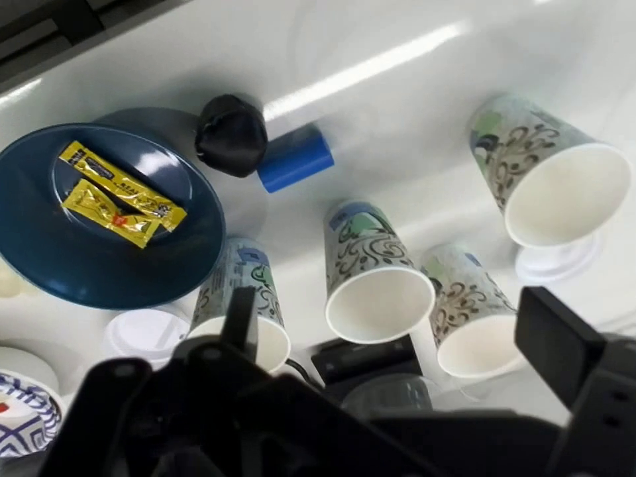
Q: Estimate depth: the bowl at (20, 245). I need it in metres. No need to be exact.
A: 0.39 metres.
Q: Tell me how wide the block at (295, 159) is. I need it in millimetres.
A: 61 millimetres.
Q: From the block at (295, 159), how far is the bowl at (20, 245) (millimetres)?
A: 230 millimetres.
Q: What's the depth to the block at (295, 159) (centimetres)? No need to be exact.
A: 39 centimetres.
